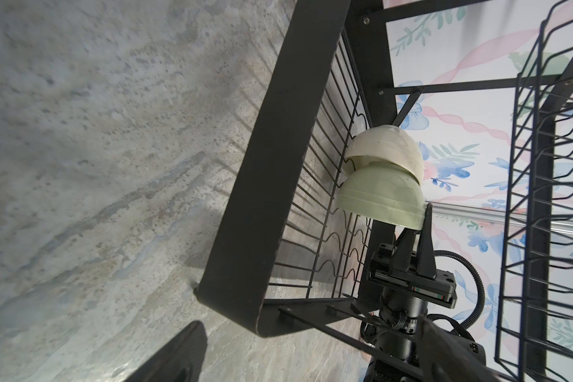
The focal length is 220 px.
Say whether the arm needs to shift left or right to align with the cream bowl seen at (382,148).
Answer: Right
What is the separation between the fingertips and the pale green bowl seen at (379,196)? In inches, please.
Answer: 7.2 in
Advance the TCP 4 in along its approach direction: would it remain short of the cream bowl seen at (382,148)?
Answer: Yep
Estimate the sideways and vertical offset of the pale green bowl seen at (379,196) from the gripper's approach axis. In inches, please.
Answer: Right 2.9 in / down 0.8 in
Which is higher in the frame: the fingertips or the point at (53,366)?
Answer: The fingertips
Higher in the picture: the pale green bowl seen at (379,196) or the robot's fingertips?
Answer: The pale green bowl seen at (379,196)
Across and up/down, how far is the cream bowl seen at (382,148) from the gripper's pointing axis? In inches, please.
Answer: Right 3.3 in / up 0.8 in
